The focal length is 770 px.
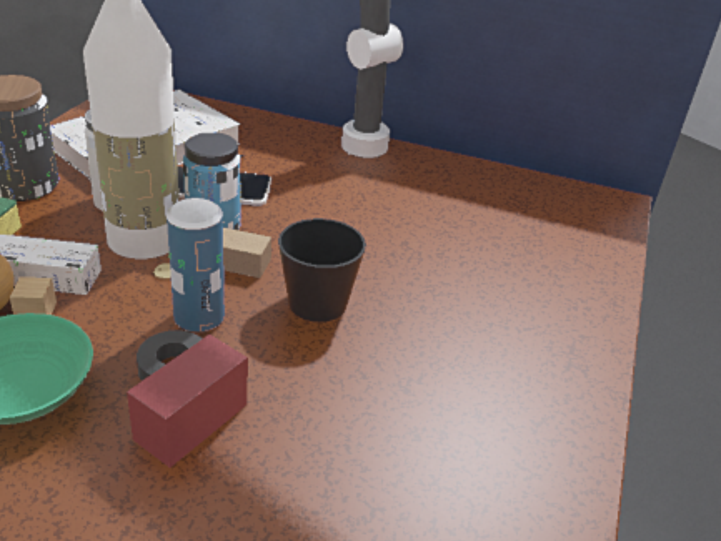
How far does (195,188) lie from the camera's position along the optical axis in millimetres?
874

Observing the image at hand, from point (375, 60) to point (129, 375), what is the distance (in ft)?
1.816

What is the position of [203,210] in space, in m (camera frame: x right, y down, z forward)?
(-0.151, -0.057, 0.724)

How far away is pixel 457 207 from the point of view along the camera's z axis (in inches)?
40.68

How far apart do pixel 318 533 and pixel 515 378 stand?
26.9 centimetres

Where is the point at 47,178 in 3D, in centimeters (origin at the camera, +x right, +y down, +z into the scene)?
(-40.2, -11.7, 95.6)

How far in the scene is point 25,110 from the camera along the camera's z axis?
893mm

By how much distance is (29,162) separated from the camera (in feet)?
3.031

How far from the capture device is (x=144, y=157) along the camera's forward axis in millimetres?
804

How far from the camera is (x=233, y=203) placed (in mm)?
901

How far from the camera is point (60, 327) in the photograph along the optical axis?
0.725 metres

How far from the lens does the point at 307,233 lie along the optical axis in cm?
82.9

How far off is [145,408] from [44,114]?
0.480 m

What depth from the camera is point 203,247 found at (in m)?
0.719

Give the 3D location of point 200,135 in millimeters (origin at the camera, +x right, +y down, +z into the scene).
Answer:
(-188, -158, 886)
